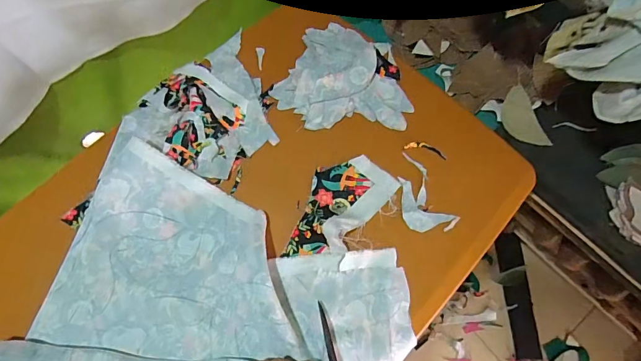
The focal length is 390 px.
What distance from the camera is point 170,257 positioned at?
495mm

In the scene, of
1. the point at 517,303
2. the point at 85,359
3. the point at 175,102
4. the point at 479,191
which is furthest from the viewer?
the point at 517,303

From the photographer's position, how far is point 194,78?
56.8cm

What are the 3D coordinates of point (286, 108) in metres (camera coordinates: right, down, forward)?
(-0.049, -0.104, 0.570)

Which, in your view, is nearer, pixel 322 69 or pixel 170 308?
pixel 170 308

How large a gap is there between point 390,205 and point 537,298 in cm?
88.2

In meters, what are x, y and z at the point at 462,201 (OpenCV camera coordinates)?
(0.183, 0.027, 0.507)

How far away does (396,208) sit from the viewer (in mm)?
506

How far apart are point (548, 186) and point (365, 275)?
40.7 centimetres

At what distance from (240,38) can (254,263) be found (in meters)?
0.368

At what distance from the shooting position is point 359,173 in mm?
529

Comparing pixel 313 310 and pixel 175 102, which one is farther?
pixel 175 102

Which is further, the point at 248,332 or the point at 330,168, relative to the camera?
the point at 330,168

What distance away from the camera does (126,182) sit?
506 millimetres

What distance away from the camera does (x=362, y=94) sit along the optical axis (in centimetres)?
56.8

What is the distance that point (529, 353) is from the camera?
109.9 cm

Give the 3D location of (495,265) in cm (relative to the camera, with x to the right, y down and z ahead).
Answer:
(52.3, 25.4, 118.4)

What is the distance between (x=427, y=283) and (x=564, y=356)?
0.912 m

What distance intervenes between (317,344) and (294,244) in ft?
0.399

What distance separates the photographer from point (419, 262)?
0.484m

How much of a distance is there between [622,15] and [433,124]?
9.08 inches

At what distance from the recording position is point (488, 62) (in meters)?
0.692

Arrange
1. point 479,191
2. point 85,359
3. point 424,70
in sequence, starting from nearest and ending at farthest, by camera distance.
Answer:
point 85,359 < point 479,191 < point 424,70
